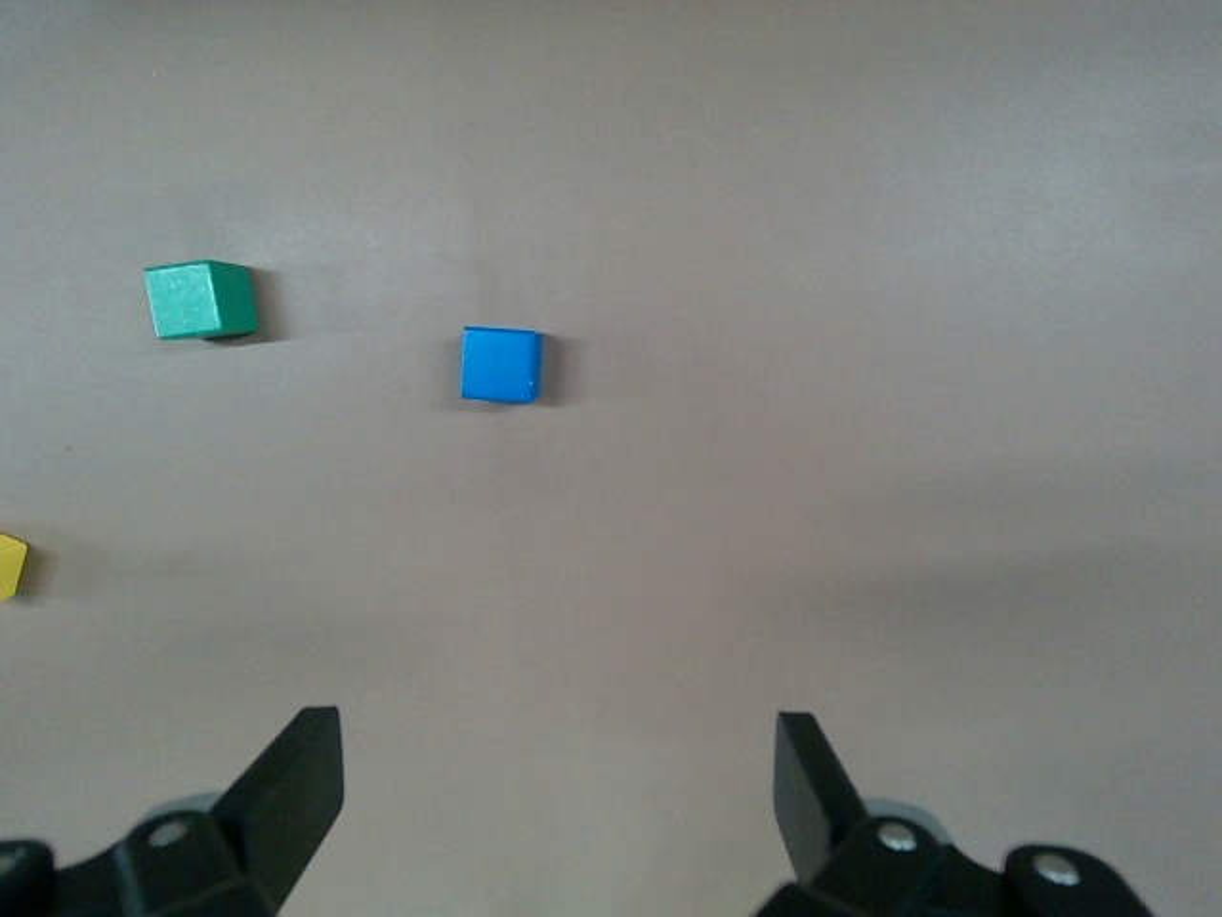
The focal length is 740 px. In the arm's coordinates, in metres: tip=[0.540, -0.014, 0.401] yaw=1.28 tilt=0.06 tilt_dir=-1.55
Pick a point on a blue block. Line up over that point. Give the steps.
Blue block: at (503, 358)
Spot straight below the gripper: (628, 468)
Error right in the image: about -0.083 m
Error up in the image: about 0.084 m
Image right, in the arm's axes = (cos(yaw), sin(yaw)) = (cos(1.28), sin(1.28)) = (0.287, 0.958)
Image up, in the arm's axes = (-sin(yaw), cos(yaw)) = (-0.958, 0.287)
Move = error right * image right + error up * image up = -0.083 * (0.287, 0.958) + 0.084 * (-0.958, 0.287) = (-0.104, -0.055) m
New position = tip + move = (0.540, -0.014) + (-0.104, -0.055) = (0.436, -0.069) m
Length of the move = sqrt((-0.104)^2 + (-0.055)^2) = 0.118 m
Lined up already (within 0.02 m)? 0.118 >= 0.02, so no
